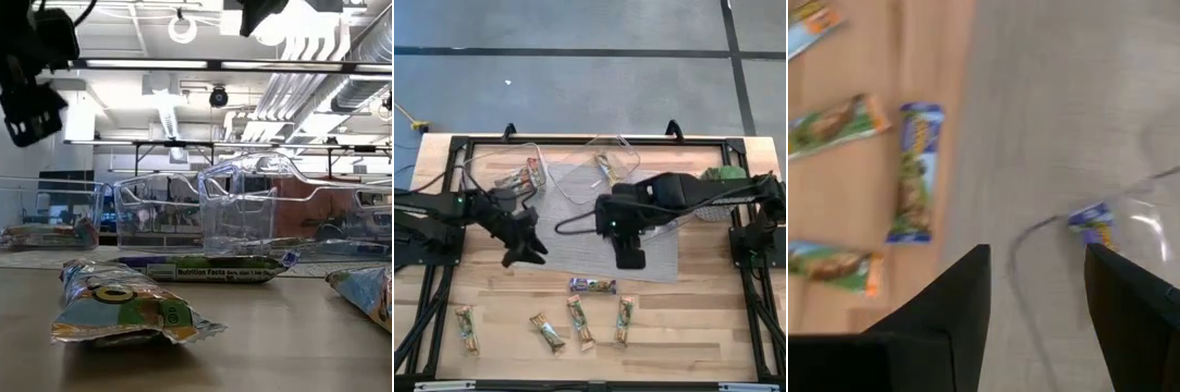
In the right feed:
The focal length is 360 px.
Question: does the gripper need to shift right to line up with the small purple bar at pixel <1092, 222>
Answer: Yes.

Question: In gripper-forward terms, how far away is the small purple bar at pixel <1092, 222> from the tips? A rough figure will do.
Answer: Roughly 22cm.

